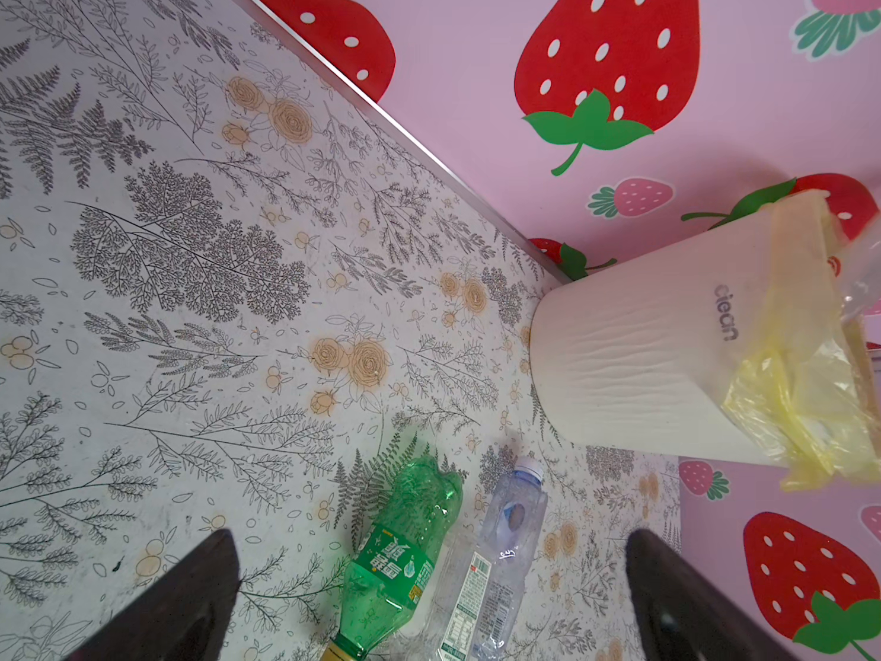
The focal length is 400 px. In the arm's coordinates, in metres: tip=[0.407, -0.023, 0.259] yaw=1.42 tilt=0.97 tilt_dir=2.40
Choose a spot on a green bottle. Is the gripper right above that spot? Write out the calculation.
Green bottle: at (406, 541)
Going straight down, the gripper lands at: (206, 489)
Gap right in the image ~ 0.135 m
Gap up in the image ~ -0.040 m
Image right, in the arm's axes = (cos(yaw), sin(yaw)) = (cos(1.42), sin(1.42)) = (0.150, 0.989)
Image up, in the arm's axes = (-sin(yaw), cos(yaw)) = (-0.989, 0.150)
Move = gap right * image right + gap up * image up = 0.135 * (0.150, 0.989) + (-0.040) * (-0.989, 0.150) = (0.060, 0.128) m
Goal = tip + move = (0.407, -0.023) + (0.060, 0.128) = (0.467, 0.105) m
Distance to move = sqrt(0.060**2 + 0.128**2) = 0.141 m
Lined up (within 0.02 m)? 0.141 >= 0.02, so no
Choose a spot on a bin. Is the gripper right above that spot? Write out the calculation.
Bin: at (621, 368)
Going straight down, the gripper lands at: (206, 489)
Gap right in the image ~ 0.369 m
Gap up in the image ~ 0.103 m
Image right, in the arm's axes = (cos(yaw), sin(yaw)) = (cos(1.42), sin(1.42)) = (0.150, 0.989)
Image up, in the arm's axes = (-sin(yaw), cos(yaw)) = (-0.989, 0.150)
Move = gap right * image right + gap up * image up = 0.369 * (0.150, 0.989) + 0.103 * (-0.989, 0.150) = (-0.047, 0.380) m
Goal = tip + move = (0.407, -0.023) + (-0.047, 0.380) = (0.360, 0.357) m
Distance to move = sqrt((-0.047)**2 + 0.380**2) = 0.383 m
Lined up (within 0.02 m)? 0.383 >= 0.02, so no
